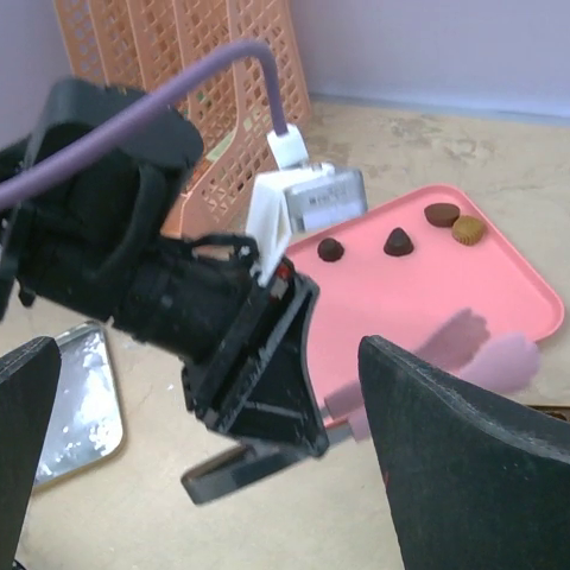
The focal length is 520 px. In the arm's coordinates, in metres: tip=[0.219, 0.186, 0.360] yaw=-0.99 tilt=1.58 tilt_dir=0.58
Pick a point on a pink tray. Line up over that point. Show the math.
Pink tray: at (390, 297)
Going straight down, the gripper lands: below the picture
Offset right in the picture ≈ 0.075 m
Offset up in the picture ≈ 0.252 m
Picture right, in the arm's axes = (cos(yaw), sin(yaw)) = (cos(-0.99), sin(-0.99)) = (0.549, -0.836)
Picture up, in the arm's axes = (-sin(yaw), cos(yaw)) = (0.836, 0.549)
Move = offset right × picture right + offset up × picture up = 0.075 × (0.549, -0.836) + 0.252 × (0.836, 0.549) = (0.252, 0.076) m
Target = tip + move = (0.219, 0.186) + (0.252, 0.076) = (0.471, 0.262) m
Length of the move = √(0.252² + 0.076²) = 0.263 m
Lined up before the move (within 0.02 m)? 0.263 ≥ 0.02, so no
